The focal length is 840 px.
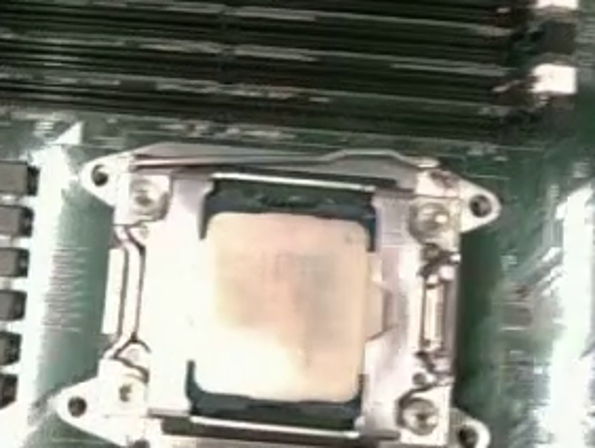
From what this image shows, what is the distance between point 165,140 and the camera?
207 millimetres

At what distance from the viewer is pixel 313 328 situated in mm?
198

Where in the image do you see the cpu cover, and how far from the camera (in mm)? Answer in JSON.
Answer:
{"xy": [435, 288], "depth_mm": 202}

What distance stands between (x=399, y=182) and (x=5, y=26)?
0.346 ft

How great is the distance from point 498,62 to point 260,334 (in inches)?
3.50

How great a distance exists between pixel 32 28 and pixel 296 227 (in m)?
0.083

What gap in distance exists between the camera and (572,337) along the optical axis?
0.209 meters

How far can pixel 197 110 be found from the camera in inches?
8.16

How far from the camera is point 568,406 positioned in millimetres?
207

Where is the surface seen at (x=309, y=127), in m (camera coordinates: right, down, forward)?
(0.003, -0.024, 0.208)

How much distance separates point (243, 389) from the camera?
0.196 m

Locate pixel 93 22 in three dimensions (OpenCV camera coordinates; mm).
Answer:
(-51, -51, 206)

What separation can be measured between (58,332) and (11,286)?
1.6 centimetres

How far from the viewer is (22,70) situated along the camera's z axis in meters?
0.206

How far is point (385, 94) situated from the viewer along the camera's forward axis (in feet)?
0.688
